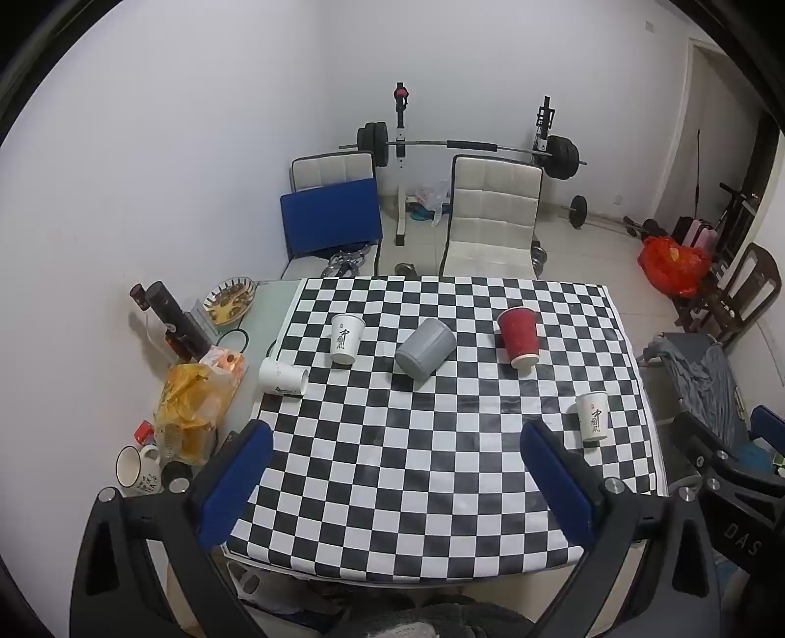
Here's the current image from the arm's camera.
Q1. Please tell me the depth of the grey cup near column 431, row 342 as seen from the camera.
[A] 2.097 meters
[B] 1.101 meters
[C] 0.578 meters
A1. C

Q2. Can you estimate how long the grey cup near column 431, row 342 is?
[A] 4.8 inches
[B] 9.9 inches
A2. A

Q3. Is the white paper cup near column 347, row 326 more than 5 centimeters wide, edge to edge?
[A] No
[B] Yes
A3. B

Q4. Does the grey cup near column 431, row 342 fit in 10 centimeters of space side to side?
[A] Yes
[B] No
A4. A

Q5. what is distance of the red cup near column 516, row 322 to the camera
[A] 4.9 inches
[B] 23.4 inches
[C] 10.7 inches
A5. B

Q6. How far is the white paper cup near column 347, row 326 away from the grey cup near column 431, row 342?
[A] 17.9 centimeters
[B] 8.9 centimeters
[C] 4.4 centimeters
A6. A

